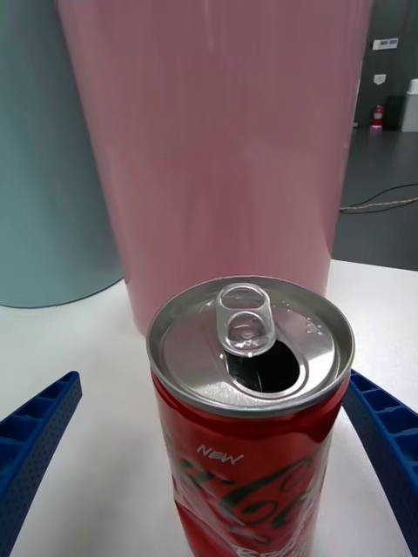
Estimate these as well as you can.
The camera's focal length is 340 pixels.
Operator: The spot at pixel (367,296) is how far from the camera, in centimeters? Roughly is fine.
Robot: Its depth is about 27 cm.
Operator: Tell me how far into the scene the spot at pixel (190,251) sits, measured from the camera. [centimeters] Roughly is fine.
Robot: Its depth is about 17 cm.
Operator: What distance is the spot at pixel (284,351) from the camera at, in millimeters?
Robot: Approximately 84 mm.
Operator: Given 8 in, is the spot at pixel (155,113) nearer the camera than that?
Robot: Yes.
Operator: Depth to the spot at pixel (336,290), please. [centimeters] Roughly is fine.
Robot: It's about 28 cm away.
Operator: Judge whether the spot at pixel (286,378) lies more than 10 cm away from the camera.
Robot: No.
